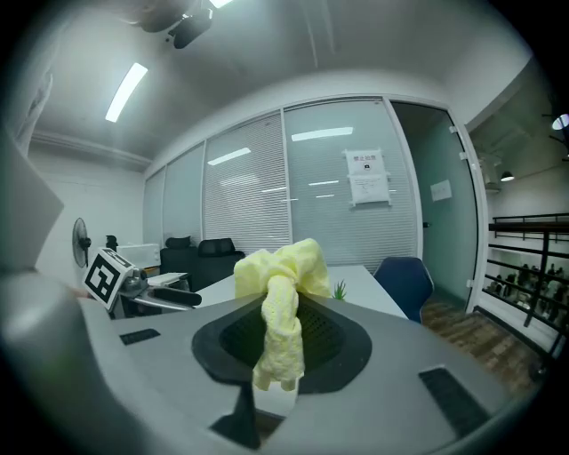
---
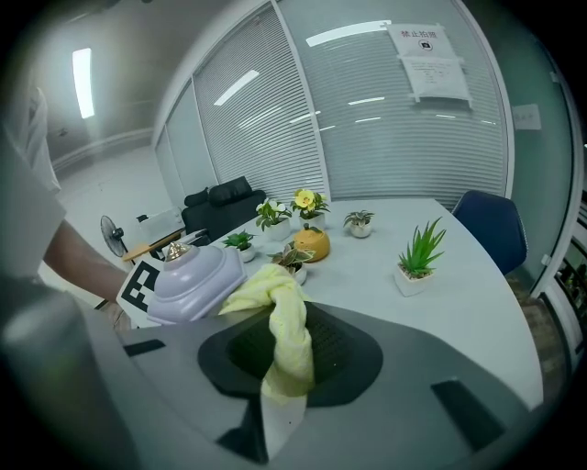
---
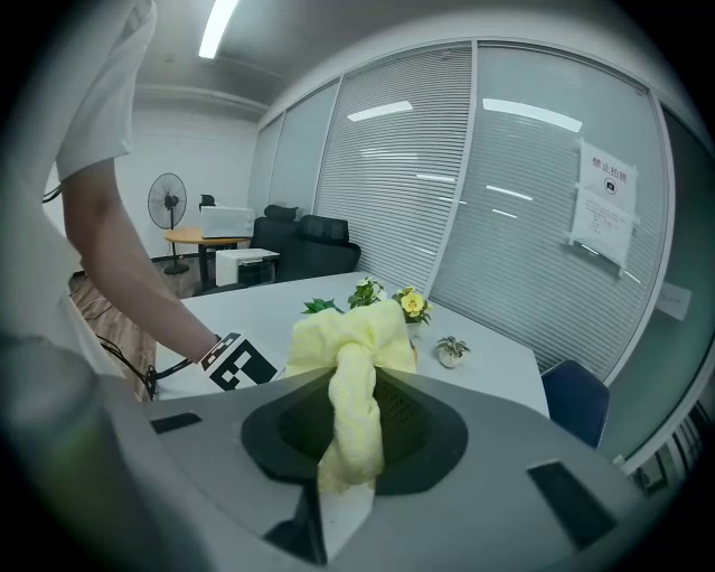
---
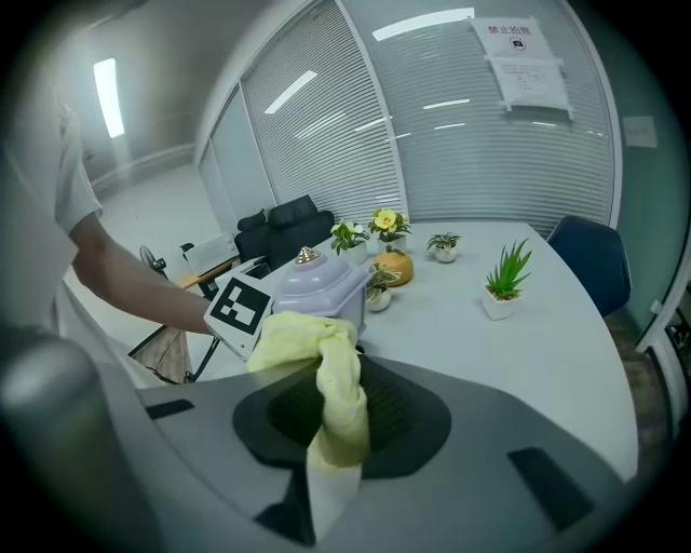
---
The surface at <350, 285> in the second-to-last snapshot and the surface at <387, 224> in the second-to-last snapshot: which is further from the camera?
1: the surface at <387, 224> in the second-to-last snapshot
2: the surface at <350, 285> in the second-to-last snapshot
1
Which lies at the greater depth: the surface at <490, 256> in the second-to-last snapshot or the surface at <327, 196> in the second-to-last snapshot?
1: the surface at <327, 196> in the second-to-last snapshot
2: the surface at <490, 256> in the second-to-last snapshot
1
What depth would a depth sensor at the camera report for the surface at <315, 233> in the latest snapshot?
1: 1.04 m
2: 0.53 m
1
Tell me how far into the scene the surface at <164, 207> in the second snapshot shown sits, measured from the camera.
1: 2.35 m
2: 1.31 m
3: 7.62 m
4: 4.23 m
1
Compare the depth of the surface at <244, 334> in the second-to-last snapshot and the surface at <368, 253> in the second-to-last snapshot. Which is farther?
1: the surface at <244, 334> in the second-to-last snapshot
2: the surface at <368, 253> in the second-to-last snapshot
2
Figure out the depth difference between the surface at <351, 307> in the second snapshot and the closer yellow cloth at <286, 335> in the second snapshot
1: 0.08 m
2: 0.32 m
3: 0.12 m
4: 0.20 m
3
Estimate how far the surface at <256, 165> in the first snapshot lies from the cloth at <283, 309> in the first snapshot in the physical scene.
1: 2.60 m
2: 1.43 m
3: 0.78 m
2
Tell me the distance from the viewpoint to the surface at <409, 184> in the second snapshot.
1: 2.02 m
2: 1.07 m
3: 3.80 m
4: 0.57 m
4
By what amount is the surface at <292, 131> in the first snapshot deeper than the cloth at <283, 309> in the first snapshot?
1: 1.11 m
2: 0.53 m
1
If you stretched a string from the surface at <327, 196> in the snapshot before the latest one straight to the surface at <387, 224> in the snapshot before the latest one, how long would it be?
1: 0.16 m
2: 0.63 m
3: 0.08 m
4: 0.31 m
2
